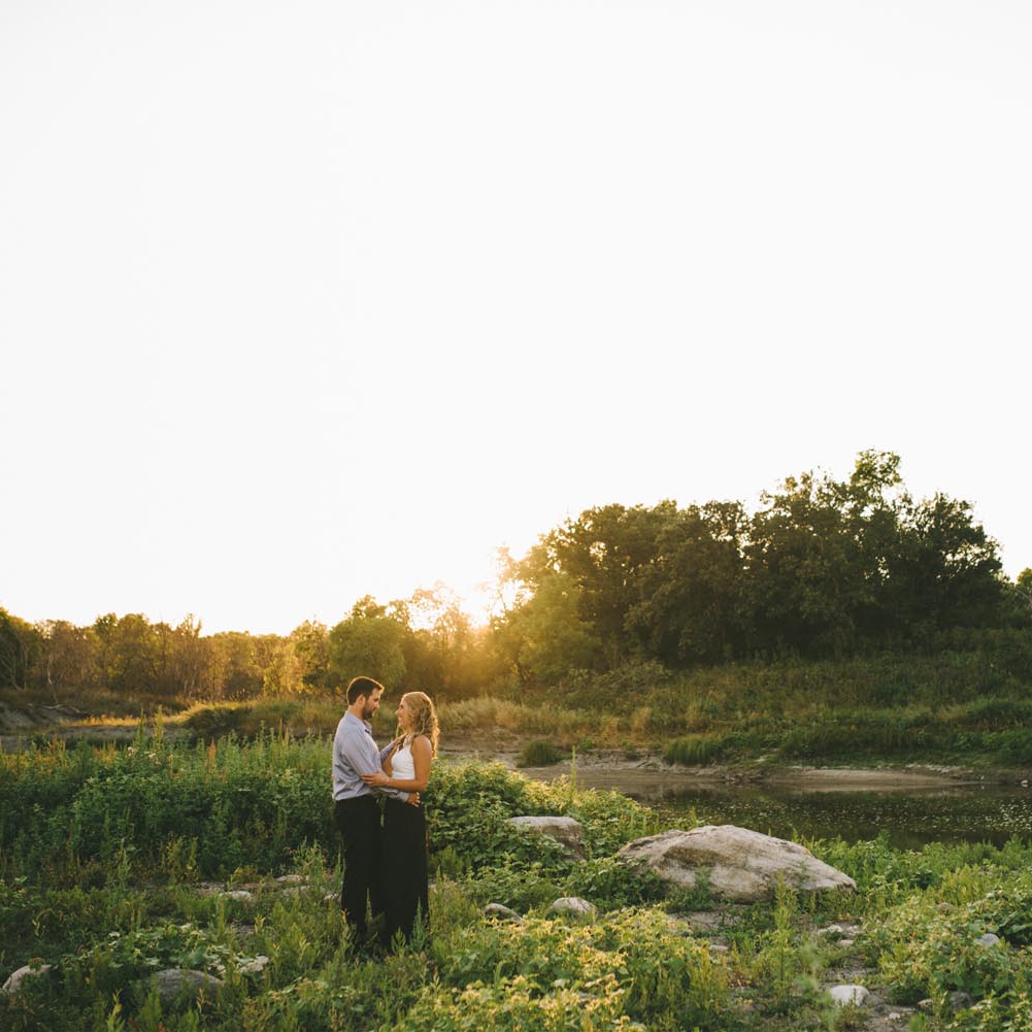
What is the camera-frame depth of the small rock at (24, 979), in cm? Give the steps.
Opposite edges: (1, 992), (49, 964)
Physical span across the view ≈ 39.5 cm
Span in the image = √((49 - 1)² + (992 - 964)²) = 56 px
Focal length ≈ 820 px
Depth = focal length · physical span / span in the image = 820 · 39.5 / 56 = 578.4 cm
